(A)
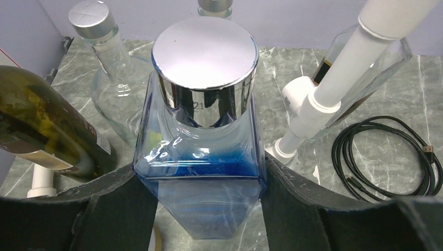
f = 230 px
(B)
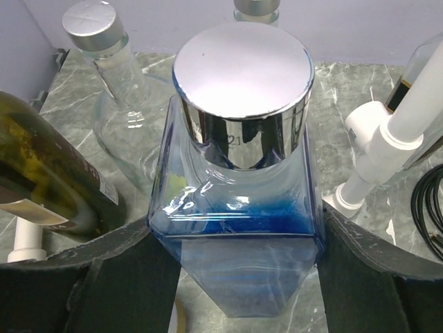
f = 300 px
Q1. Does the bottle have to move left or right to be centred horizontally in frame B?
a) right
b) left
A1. a

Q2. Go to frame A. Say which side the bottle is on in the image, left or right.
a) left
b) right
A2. a

